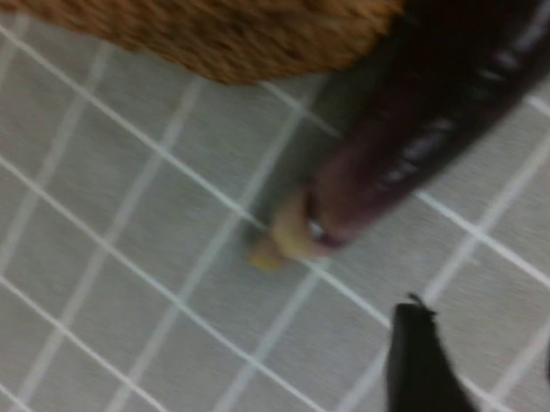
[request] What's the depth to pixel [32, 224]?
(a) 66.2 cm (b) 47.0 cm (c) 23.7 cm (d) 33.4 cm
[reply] c
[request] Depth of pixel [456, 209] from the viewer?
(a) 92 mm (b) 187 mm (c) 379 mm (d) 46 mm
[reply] b
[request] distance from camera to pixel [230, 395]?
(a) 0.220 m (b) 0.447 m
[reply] a
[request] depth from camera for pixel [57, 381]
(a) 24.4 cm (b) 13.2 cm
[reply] a
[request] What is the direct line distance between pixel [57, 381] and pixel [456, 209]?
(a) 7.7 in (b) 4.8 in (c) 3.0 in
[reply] a
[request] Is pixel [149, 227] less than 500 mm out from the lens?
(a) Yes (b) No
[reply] a
